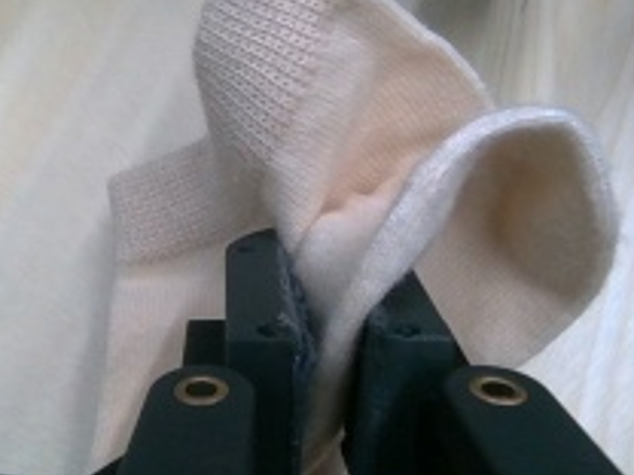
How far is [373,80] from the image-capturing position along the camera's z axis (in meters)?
0.091

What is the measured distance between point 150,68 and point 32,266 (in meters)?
0.058

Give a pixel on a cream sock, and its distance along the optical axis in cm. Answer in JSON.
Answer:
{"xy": [367, 184], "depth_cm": 9.7}

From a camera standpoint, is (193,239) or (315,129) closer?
(315,129)

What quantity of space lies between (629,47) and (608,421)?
0.311ft

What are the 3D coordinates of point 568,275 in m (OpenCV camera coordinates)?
(0.036, 0.006, 0.100)

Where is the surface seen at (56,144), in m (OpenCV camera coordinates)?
(-0.062, -0.022, 0.151)

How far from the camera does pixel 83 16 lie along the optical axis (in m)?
0.168

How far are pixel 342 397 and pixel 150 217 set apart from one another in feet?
0.196

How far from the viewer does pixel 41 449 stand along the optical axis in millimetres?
123

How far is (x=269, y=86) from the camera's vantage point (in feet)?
0.297

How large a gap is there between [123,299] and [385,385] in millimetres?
62

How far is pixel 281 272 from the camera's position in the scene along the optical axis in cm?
9.0

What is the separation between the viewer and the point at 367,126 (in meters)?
0.094

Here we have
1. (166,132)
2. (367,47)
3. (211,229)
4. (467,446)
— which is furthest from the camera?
(166,132)

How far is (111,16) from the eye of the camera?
0.168 meters

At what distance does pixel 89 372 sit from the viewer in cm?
12.9

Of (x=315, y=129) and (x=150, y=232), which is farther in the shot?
(x=150, y=232)
